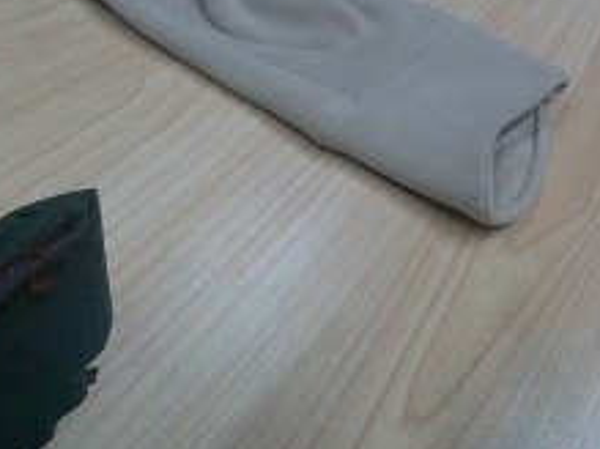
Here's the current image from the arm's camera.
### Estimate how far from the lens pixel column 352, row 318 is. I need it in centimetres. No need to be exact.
14 cm

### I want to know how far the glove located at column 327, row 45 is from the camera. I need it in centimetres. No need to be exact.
22 cm

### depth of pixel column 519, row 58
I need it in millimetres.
217 mm

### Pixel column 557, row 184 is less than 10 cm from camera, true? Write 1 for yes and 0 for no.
0

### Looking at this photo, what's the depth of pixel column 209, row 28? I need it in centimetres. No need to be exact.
23 cm

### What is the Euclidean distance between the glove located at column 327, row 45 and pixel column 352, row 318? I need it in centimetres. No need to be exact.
12 cm

